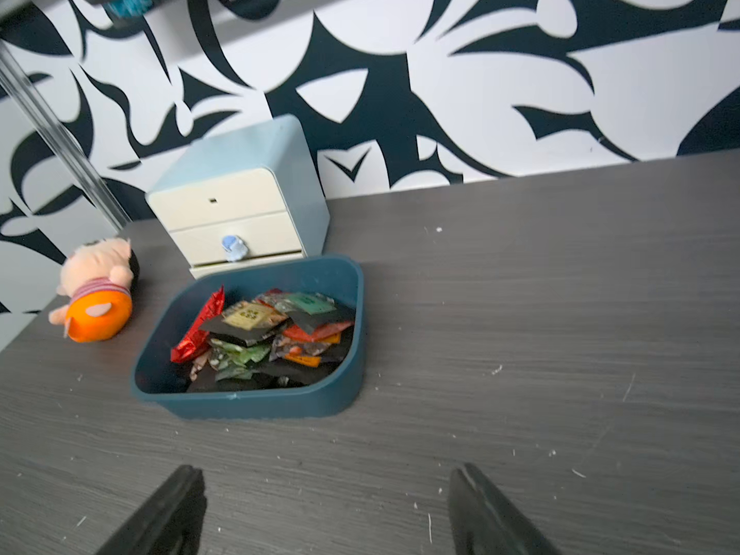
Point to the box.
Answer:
[253, 403]

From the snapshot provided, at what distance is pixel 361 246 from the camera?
1.650 feet

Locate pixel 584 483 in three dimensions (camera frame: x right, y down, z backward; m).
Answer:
(0.145, 0.132, -0.252)

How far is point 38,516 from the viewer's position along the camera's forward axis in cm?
31.7

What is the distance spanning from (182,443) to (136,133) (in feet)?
1.945

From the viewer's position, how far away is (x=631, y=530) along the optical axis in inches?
9.08

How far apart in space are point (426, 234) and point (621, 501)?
1.052 feet

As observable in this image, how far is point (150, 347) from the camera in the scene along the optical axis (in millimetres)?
347

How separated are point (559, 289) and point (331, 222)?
33.8cm

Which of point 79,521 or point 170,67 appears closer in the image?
point 79,521

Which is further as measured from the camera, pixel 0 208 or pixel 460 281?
pixel 0 208

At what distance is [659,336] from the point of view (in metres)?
0.314

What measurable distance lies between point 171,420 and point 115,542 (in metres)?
0.358

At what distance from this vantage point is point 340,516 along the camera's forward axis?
0.266 metres

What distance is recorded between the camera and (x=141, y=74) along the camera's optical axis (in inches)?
22.41

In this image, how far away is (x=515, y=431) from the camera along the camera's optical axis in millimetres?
284

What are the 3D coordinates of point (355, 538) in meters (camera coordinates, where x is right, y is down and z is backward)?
(-0.012, 0.180, -0.254)

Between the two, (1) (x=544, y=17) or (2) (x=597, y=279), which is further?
(1) (x=544, y=17)
